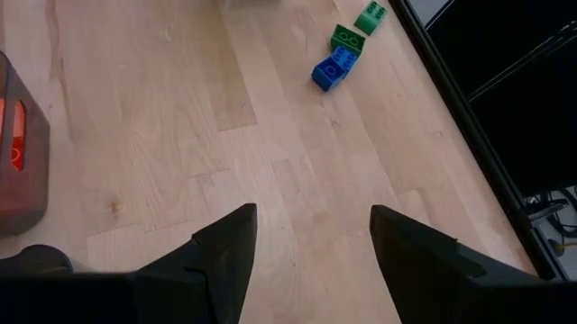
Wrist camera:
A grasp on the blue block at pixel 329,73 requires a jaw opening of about 1.4 inches.
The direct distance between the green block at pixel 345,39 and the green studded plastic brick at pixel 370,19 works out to 2.9 inches.
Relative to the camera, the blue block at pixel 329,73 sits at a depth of 14.9 inches.
